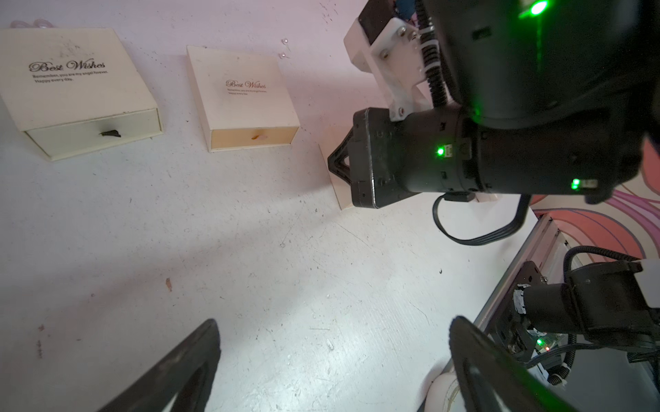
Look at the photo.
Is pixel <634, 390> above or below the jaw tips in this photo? Below.
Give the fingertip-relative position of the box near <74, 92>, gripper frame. 18.4 centimetres left; 8.0 centimetres up; 11.8 centimetres forward.
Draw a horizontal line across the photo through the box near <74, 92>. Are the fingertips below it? Yes.
